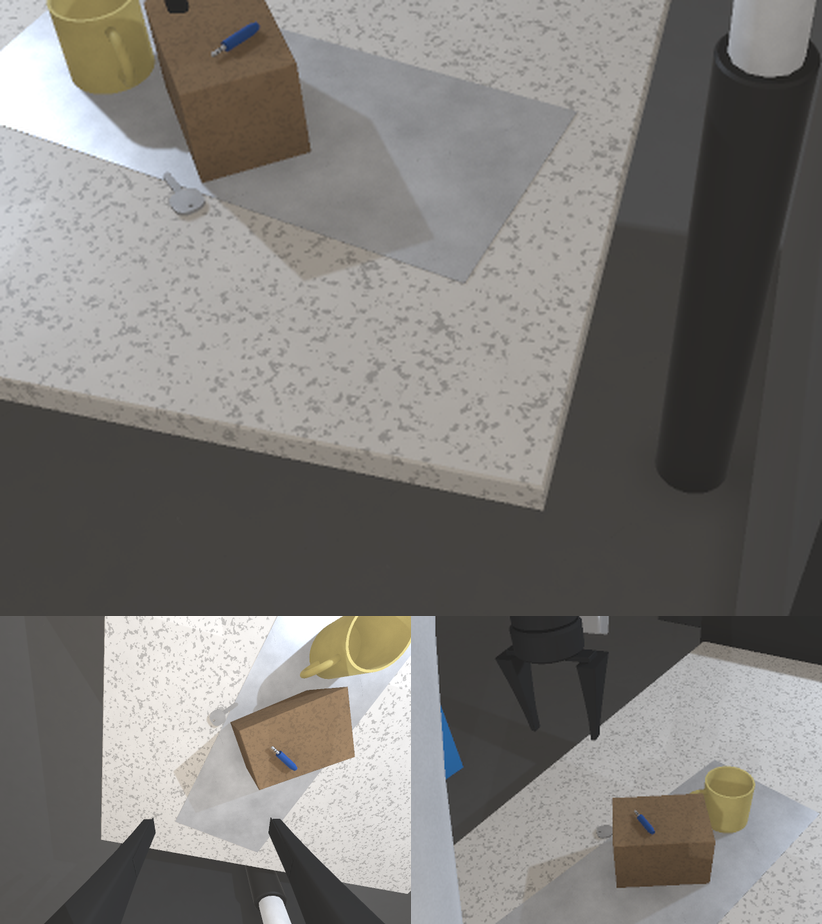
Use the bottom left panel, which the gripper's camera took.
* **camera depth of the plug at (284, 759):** 23.6 cm
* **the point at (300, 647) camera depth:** 27.6 cm
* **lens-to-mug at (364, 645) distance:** 26.4 cm
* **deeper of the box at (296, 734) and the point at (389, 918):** the point at (389, 918)
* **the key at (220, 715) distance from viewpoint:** 31.1 cm
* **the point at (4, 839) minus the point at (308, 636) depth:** 93.3 cm
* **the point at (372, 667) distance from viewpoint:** 23.6 cm
